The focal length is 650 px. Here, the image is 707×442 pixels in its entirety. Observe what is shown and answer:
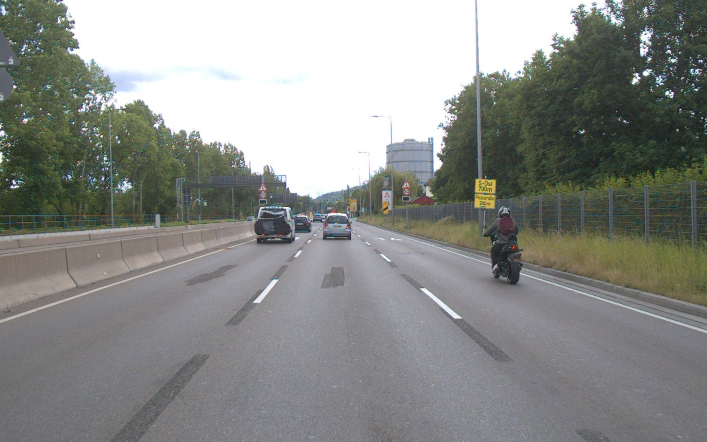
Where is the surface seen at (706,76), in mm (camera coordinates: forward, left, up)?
(31443, -17221, 6697)

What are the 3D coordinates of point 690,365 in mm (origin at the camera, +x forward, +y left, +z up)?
(6632, -3446, -1407)

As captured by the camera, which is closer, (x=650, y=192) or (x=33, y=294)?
(x=33, y=294)

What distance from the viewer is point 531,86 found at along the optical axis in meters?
41.4

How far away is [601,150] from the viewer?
113 feet

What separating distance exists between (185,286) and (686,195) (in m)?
14.2

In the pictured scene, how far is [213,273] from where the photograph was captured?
17.0 m

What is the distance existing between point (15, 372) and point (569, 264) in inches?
530

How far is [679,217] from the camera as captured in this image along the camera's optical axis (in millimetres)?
19411

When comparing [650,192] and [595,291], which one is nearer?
[595,291]

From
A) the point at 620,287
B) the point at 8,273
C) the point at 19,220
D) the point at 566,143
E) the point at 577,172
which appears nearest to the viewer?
the point at 8,273

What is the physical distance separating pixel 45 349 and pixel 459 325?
17.4 feet

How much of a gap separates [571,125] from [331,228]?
604 inches

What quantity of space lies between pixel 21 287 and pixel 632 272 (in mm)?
11685

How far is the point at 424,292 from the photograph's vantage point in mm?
12835

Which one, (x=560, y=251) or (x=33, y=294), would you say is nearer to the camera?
(x=33, y=294)

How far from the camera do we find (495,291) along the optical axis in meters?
13.1

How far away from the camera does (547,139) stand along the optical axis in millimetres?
39934

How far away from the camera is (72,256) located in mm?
13253

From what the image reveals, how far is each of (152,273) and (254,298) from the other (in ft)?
19.6

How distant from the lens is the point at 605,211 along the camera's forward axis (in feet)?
80.1

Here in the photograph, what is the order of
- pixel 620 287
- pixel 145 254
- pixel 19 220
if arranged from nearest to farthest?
pixel 620 287 < pixel 145 254 < pixel 19 220

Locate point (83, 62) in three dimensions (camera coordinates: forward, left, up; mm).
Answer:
(55610, 23172, 12946)
